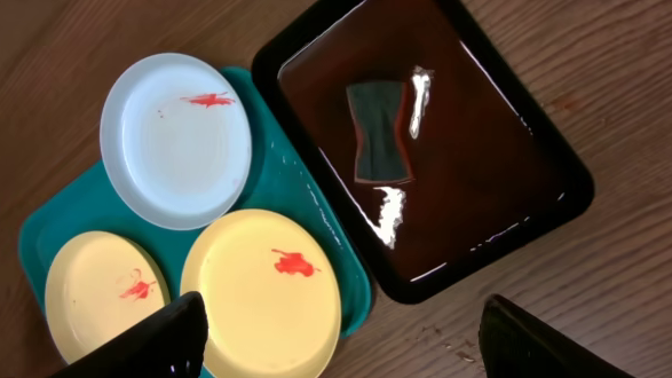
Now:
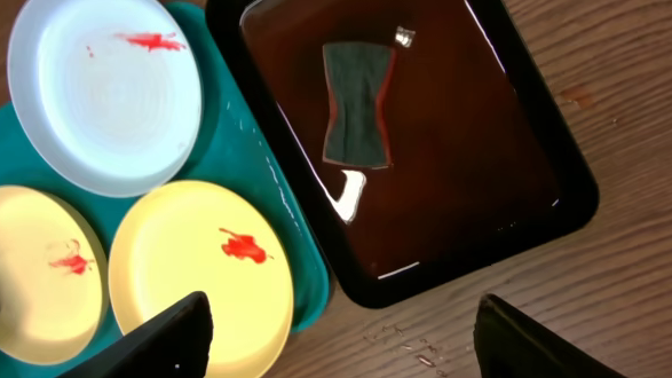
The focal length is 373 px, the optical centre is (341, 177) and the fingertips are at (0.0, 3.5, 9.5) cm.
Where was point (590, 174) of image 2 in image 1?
[585, 169]
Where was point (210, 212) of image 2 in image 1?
[262, 236]
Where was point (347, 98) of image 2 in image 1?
[370, 127]
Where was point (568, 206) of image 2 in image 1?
[572, 198]
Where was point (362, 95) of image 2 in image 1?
[382, 123]
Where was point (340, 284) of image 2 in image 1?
[382, 289]
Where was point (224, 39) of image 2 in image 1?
[267, 92]
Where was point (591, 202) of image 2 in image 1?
[590, 190]
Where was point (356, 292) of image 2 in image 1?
[395, 295]
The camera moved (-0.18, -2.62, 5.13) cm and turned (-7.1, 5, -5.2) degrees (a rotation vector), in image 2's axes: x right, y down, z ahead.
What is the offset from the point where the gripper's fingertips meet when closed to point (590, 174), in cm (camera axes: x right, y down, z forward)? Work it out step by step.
In image 1: (585, 169)
Lens distortion: small
With the camera's turn undone = (585, 169) rotated by (7.1, -5, 5.2) degrees = (544, 144)
Disparity in x = 544 - 590 = -46 px
Pixels from centre = 544 - 341 = 203 px
Depth = (focal length * move right - pixels from centre * move ahead) / disparity = (373 * (-0.18) - 203 * 5.13) / (-46) = (-67.14 - 1041.39) / (-46) = -1108.53 / (-46) = 24.1 cm
Right of the camera ~ 16.3 cm
Down from the camera ~ -0.2 cm
From the fingertips = (right, down, depth) - fingertips = (16.3, -0.2, 24.1) - (0.0, 3.5, 9.5) = (16.3, -3.7, 14.6) cm
Would closing now pinch that exact spot? no
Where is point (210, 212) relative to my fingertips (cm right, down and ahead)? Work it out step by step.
In image 1: (262, 236)
Lens distortion: small
With the camera's turn undone = (262, 236) rotated by (7.1, -5, 5.2) degrees = (225, 181)
Disparity in y = 181 - 212 = -31 px
Pixels from centre = 181 - 177 = 4 px
Depth = (focal length * move down - pixels from centre * move ahead) / disparity = (373 * (-2.62) - 4 * 5.13) / (-31) = (-977.26 - 20.52) / (-31) = -997.78 / (-31) = 32.2 cm
Right of the camera = (x - centre x) * depth / focal length = (210 - 341) * 32.2 / 373 = -11.3 cm
Down from the camera = (y - centre y) * depth / focal length = (212 - 177) * 32.2 / 373 = 3.0 cm
From the fingertips = (right, down, depth) - fingertips = (-11.3, 3.0, 32.2) - (0.0, 3.5, 9.5) = (-11.3, -0.5, 22.7) cm
Would closing now pinch that exact spot? no
